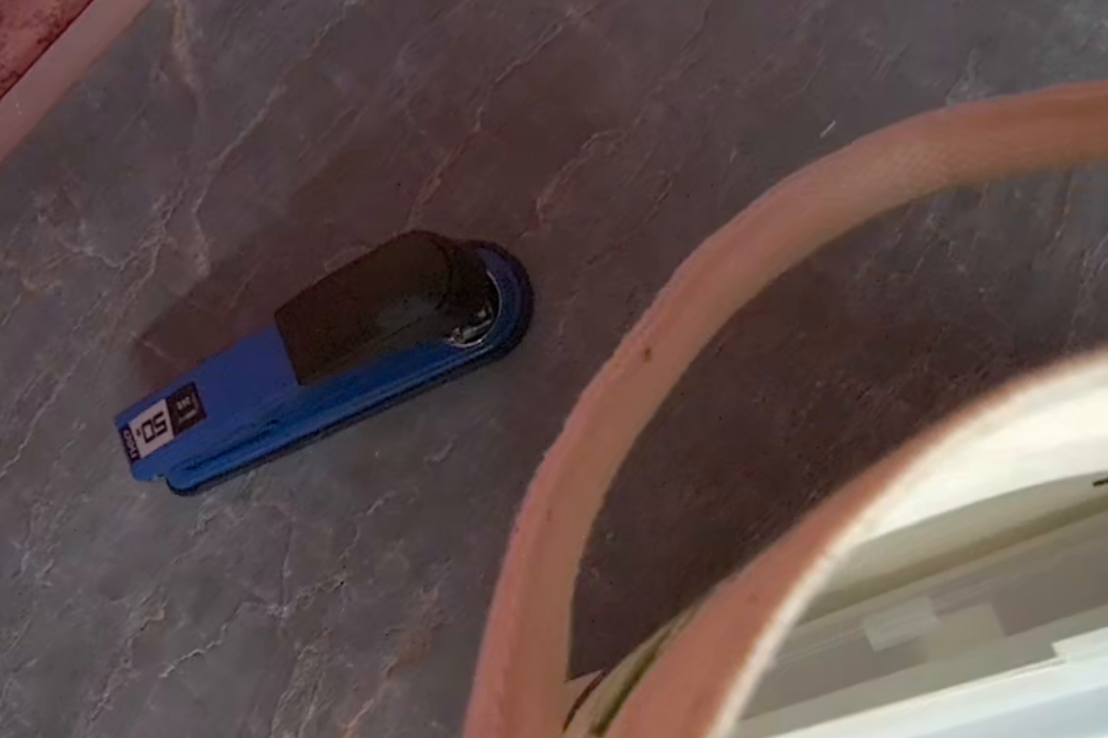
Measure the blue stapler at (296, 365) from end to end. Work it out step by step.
Actual size ≈ 15.5 cm
Edges: (121, 446), (520, 262)
Apparent size = √((520 - 121)² + (446 - 262)²) = 439 px
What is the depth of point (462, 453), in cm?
32.9
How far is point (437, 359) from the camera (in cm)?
31.8
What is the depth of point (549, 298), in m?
0.321
